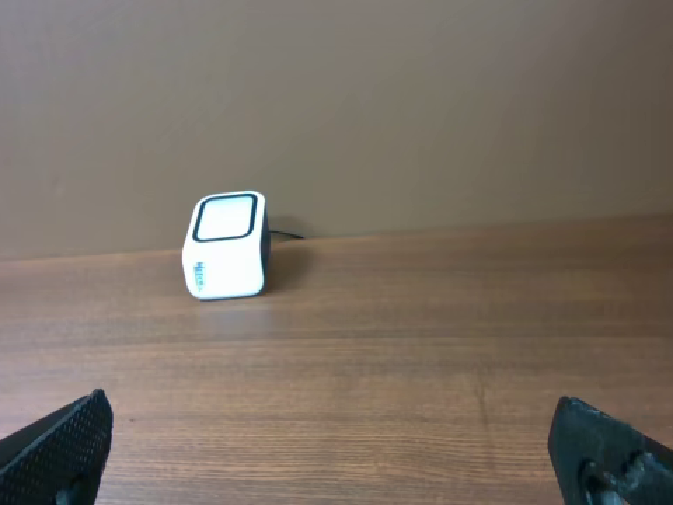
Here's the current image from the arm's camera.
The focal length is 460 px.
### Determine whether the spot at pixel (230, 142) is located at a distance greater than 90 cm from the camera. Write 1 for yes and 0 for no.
0

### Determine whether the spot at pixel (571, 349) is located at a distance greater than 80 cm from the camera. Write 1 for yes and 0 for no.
0

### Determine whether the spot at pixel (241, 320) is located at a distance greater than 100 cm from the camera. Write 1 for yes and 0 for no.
0

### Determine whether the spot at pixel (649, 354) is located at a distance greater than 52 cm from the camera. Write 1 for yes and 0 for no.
0

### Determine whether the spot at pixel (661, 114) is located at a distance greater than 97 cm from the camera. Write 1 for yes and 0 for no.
0

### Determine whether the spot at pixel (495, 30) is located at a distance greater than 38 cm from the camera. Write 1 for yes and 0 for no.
1

